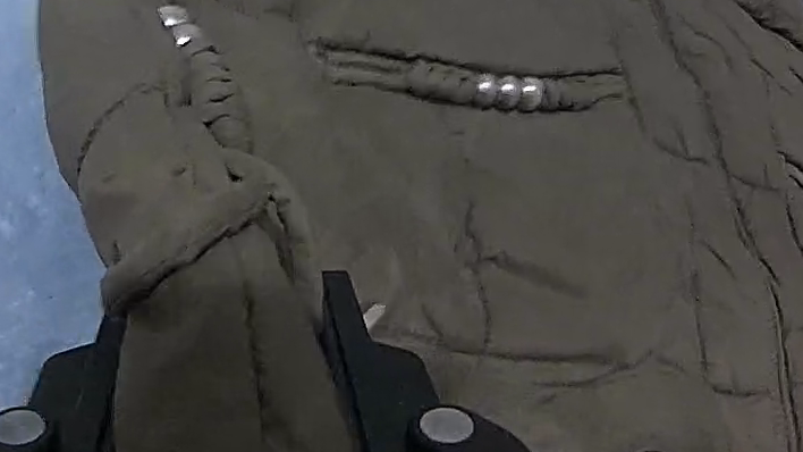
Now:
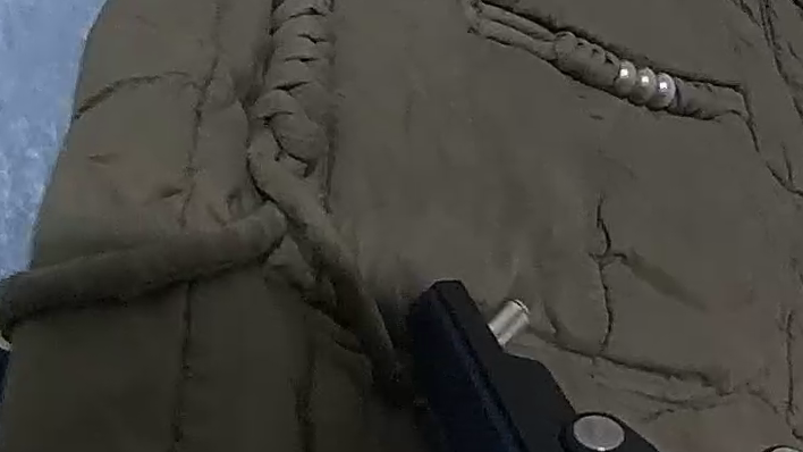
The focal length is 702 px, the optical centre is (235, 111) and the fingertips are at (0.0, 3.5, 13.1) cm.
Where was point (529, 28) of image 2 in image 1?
[379, 65]
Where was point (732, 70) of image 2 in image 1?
[608, 57]
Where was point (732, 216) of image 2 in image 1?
[616, 198]
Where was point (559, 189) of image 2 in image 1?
[421, 210]
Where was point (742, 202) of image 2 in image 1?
[627, 183]
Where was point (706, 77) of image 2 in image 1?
[577, 71]
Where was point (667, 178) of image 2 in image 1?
[540, 176]
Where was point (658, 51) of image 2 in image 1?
[519, 58]
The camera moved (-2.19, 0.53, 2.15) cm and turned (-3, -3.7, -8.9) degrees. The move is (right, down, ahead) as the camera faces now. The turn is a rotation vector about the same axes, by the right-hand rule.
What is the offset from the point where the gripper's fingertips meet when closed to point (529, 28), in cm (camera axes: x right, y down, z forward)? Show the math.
Same point in image 1: (379, 65)
Lens distortion: too large to triangulate
Depth ≈ 16.3 cm
Right of the camera ≈ 7.3 cm
Down from the camera ≈ -2.1 cm
Offset = (right, down, depth) − fingertips = (7.3, -2.1, 16.3) − (0.0, 3.5, 13.1) = (7.3, -5.6, 3.2) cm
Between the fingers? no
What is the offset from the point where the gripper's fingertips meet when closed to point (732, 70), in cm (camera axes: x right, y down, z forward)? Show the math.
Same point in image 1: (608, 57)
Lens distortion: too large to triangulate
Depth ≈ 20.1 cm
Right of the camera ≈ 17.5 cm
Down from the camera ≈ -1.4 cm
Offset = (right, down, depth) − fingertips = (17.5, -1.4, 20.1) − (0.0, 3.5, 13.1) = (17.5, -4.9, 7.0) cm
Between the fingers? no
